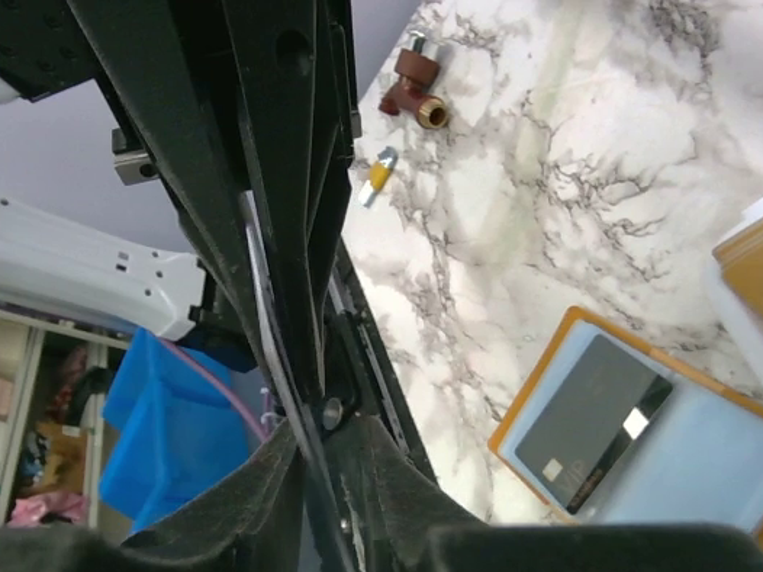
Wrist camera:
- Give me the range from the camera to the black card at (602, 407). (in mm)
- Its depth is about 299 mm.
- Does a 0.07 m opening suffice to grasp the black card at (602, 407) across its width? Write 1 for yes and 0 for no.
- 1
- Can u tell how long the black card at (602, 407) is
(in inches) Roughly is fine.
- It comes to about 3 in.
